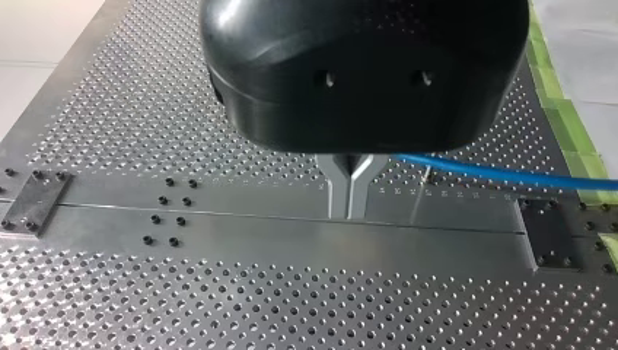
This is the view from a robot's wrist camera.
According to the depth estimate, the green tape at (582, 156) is 62.2 cm from the camera.
